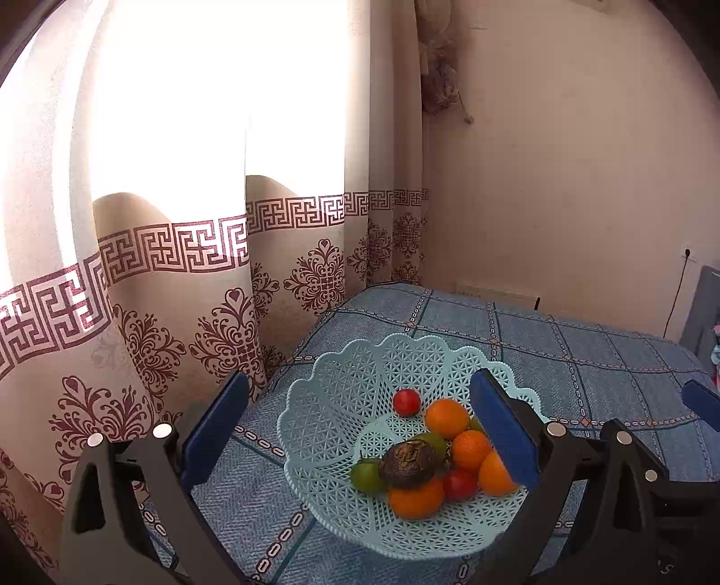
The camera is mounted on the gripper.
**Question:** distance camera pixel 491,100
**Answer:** The depth is 87.1 cm.

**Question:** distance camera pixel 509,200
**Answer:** The depth is 101.6 cm.

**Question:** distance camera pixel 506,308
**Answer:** The depth is 48.0 cm.

